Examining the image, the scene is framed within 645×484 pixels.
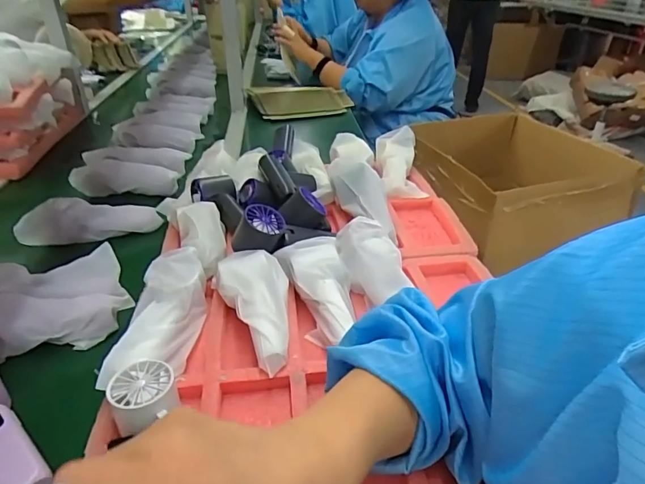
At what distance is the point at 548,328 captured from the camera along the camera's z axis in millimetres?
248

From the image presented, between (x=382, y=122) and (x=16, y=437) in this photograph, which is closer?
(x=16, y=437)

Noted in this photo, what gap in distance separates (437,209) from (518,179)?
3.378 feet

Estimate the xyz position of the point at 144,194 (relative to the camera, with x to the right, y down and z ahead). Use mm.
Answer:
(-314, -85, 796)

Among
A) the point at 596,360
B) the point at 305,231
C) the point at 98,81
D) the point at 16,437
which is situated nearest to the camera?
the point at 596,360

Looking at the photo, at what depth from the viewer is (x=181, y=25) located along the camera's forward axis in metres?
2.227

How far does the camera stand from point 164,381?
382 millimetres

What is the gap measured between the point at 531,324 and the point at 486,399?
0.244ft

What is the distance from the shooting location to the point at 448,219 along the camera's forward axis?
0.708 metres

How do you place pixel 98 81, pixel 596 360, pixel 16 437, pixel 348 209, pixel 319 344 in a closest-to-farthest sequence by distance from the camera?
pixel 596 360, pixel 16 437, pixel 319 344, pixel 348 209, pixel 98 81

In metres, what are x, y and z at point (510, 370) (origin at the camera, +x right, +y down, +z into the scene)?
(0.111, 0.076, 0.265)

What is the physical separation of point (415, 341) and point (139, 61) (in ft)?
5.499

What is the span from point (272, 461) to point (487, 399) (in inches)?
6.37

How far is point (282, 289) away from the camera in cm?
49.2

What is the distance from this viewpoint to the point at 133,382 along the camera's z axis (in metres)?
0.378

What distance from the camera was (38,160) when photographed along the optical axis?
0.900 metres

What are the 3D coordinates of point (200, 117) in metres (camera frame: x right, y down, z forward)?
(-0.286, -0.292, 1.054)

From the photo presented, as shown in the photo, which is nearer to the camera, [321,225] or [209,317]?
[209,317]

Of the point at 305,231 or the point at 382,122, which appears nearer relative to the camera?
the point at 305,231

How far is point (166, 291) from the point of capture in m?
0.478

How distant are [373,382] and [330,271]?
0.213 m

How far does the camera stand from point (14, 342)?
1.564 ft

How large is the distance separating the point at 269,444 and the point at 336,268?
307 millimetres
